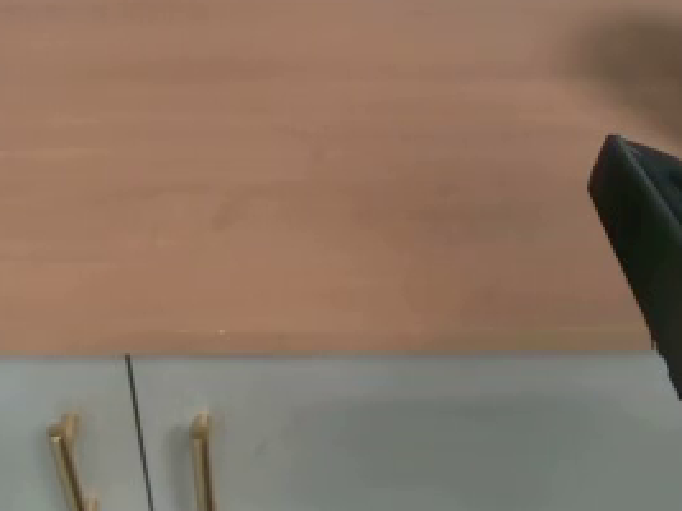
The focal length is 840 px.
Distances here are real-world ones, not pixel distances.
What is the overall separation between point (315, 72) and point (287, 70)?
2.1cm

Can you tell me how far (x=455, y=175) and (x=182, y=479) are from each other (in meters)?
0.265

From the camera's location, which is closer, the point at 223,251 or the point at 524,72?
the point at 223,251

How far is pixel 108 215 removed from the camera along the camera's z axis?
485mm

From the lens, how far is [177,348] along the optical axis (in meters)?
0.425

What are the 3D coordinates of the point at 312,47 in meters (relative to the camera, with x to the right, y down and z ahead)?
(-0.023, -0.165, 0.654)

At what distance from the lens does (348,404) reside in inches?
19.72

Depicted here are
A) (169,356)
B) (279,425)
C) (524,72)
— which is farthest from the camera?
(524,72)

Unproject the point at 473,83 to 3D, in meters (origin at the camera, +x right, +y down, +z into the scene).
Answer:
(0.096, -0.128, 0.626)

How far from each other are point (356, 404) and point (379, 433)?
3.5cm

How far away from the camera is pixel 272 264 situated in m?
0.464

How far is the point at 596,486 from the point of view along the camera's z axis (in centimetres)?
60.0

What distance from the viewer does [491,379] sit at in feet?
1.620

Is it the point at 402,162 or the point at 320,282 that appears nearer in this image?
the point at 320,282

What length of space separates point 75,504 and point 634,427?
34.8 centimetres

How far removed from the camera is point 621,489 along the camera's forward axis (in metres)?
0.606

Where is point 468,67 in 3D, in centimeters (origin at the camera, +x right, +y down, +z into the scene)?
(9.5, -14.3, 64.3)

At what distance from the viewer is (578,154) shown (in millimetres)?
559

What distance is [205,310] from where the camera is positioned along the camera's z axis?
43.5cm

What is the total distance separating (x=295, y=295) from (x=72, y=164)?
182 mm

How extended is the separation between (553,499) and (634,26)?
0.383m

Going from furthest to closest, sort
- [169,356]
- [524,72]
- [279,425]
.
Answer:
[524,72] > [279,425] > [169,356]

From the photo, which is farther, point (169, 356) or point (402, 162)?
point (402, 162)
